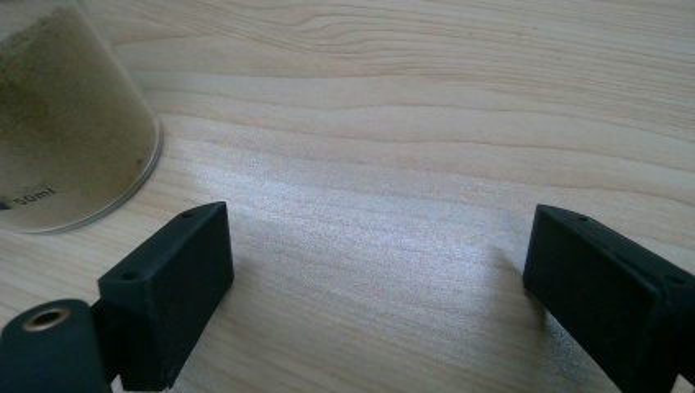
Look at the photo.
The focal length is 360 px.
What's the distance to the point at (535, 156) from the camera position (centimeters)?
Looks like 10.9cm.

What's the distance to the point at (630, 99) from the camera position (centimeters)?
Looks like 11.6cm.

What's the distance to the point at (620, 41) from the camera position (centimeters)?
Looks like 13.1cm.

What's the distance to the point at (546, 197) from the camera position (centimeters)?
Looks like 10.2cm.

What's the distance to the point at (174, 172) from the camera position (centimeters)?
Looks like 11.4cm.

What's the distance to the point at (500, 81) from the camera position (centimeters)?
Looks like 12.4cm.

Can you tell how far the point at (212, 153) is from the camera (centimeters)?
It's about 11.6cm away.

